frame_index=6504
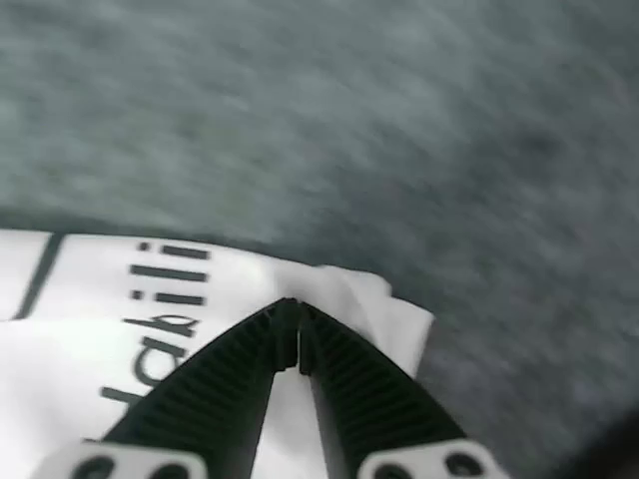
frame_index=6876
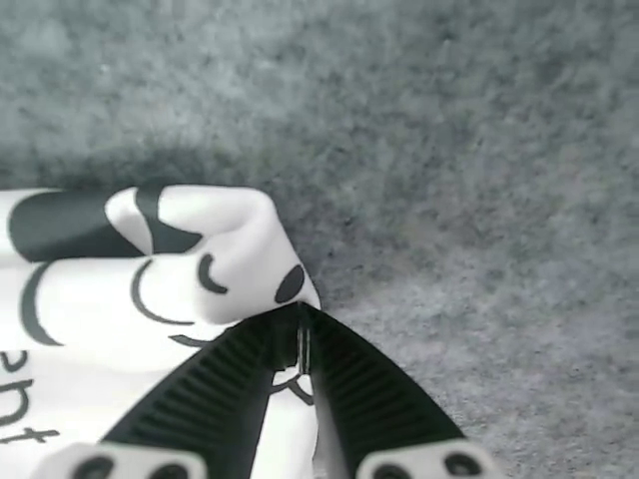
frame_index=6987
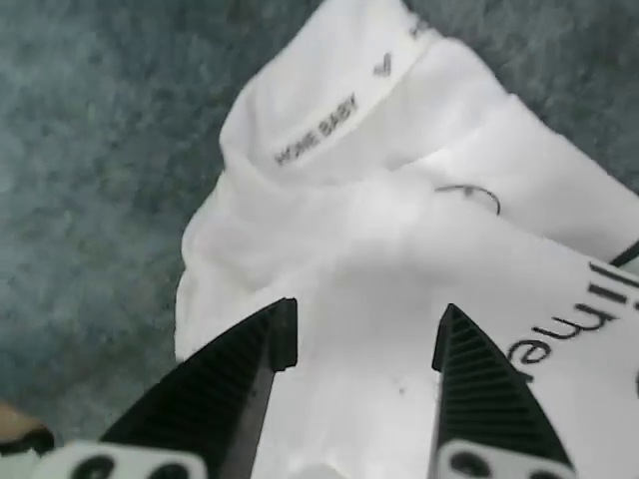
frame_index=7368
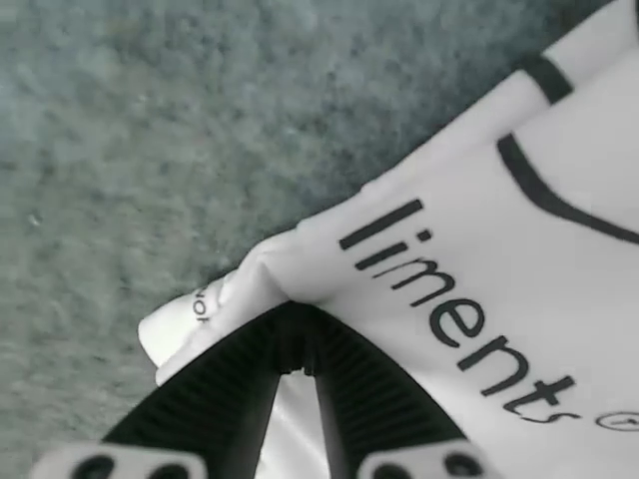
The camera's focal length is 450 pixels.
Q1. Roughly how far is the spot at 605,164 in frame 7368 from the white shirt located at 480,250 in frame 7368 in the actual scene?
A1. 3.1 centimeters

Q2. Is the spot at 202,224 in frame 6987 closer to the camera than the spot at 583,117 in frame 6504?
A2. no

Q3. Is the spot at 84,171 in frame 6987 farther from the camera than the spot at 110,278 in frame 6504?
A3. yes

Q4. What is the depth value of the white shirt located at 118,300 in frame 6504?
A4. 12.0 centimeters

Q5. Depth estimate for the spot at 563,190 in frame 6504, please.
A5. 11.5 centimeters

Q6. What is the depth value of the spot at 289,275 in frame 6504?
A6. 12.0 centimeters

